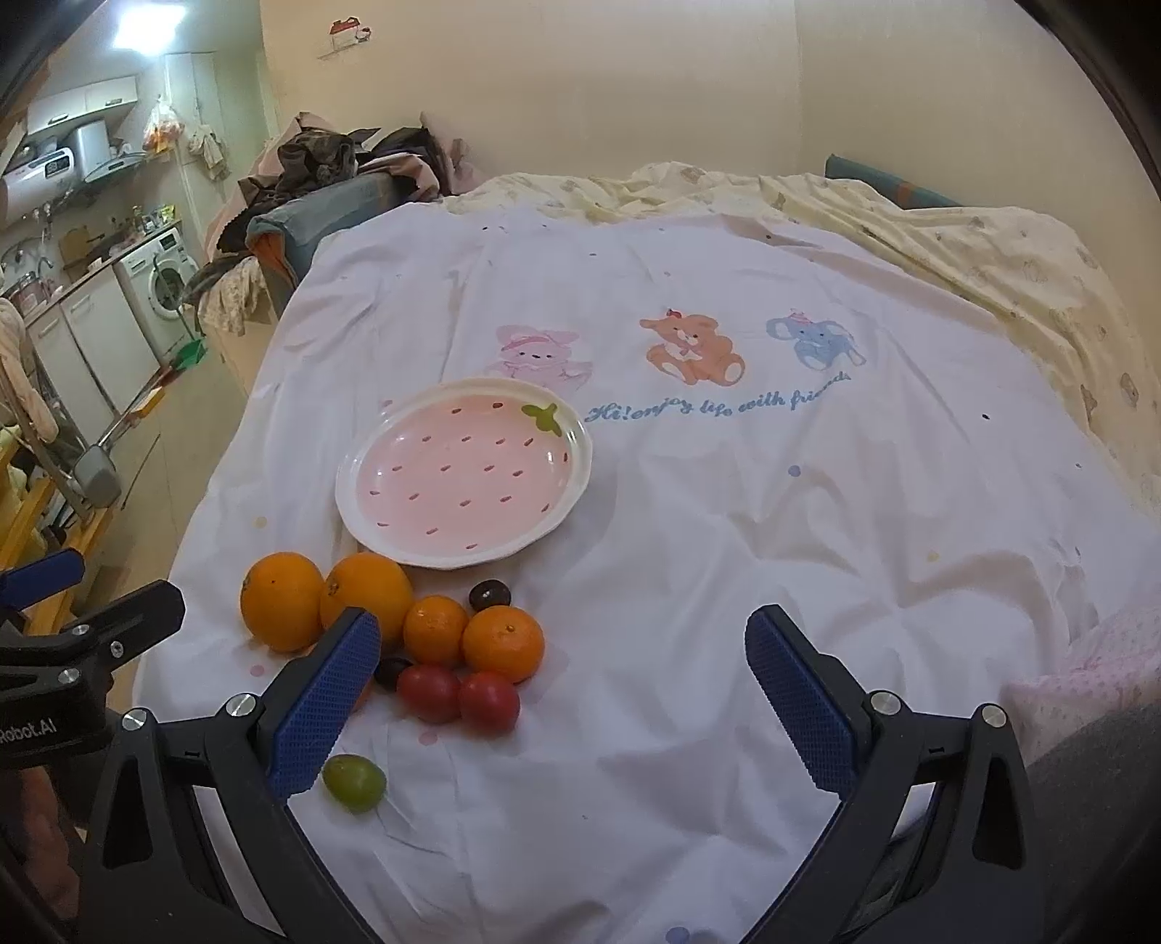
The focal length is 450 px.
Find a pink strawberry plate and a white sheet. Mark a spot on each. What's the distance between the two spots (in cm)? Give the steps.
Pink strawberry plate: pixel (465, 473), depth ≈ 35.3 cm
White sheet: pixel (726, 545), depth ≈ 27.4 cm
Offset across the image ≈ 19.0 cm
Depth offset = 35.3 - 27.4 = 7.9 cm
Straight-line distance = √(offset across the image² + depth offset²) = √(19.0² + 7.9²) = 20.6 cm
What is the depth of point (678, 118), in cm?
119.8
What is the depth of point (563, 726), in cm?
19.4
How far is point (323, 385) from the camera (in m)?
0.422
